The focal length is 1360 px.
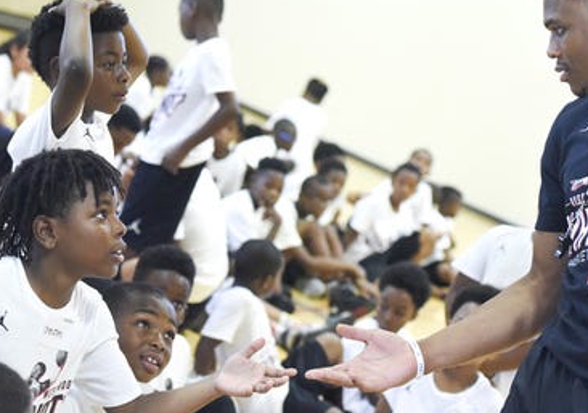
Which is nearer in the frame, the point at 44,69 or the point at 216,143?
the point at 44,69

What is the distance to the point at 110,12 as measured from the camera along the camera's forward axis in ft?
13.2

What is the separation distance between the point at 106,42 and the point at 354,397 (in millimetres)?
2383

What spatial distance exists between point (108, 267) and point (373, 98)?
13.0m

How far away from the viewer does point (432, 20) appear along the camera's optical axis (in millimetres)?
15654

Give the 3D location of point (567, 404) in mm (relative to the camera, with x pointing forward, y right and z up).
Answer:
(2556, 521, -376)

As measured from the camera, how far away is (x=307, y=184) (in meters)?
9.04

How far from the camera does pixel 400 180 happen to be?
9.83m

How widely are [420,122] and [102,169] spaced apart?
12.8m

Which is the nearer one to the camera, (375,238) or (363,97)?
(375,238)

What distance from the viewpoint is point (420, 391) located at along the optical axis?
4493 mm

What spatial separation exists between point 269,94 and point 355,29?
1.28 metres

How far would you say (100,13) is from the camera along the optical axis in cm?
401

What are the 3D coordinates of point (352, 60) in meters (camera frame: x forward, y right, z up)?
(15.90, 0.69, 1.71)

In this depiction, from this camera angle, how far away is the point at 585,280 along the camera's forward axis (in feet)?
8.51

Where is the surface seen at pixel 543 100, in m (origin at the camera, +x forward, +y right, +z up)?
(15.42, 2.85, 1.21)

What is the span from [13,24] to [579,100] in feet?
41.1

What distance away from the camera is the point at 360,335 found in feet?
8.80

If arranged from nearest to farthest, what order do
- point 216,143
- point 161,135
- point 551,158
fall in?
point 551,158
point 161,135
point 216,143

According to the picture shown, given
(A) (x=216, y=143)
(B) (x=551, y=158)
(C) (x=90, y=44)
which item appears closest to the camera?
(B) (x=551, y=158)

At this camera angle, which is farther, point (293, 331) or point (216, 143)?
point (216, 143)

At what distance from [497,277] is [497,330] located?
2.78 meters

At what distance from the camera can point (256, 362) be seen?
9.61 ft
